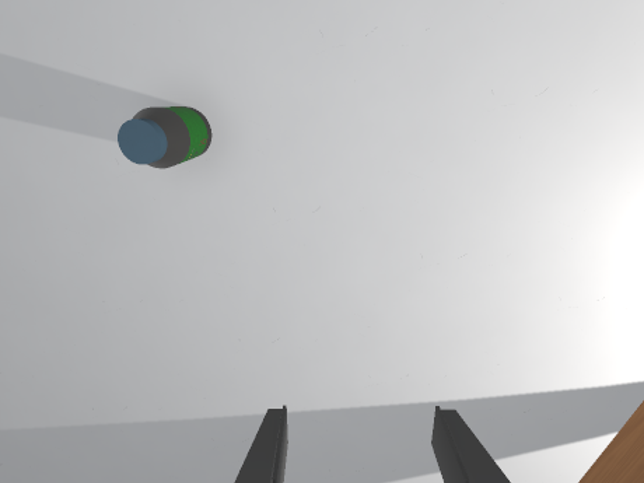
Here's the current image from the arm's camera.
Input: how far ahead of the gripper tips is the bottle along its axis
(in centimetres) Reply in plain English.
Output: Something like 22.5 centimetres.
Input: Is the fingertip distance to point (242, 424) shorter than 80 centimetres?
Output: Yes.
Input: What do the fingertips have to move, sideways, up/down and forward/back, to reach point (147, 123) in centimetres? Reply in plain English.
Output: I'd say 13.1 centimetres to the left, 7.6 centimetres up and 21.5 centimetres forward.
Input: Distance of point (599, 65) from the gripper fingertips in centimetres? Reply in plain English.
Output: Point (599, 65) is 40.5 centimetres away.
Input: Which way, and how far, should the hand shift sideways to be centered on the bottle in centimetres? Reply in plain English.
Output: About 12.5 centimetres to the left.
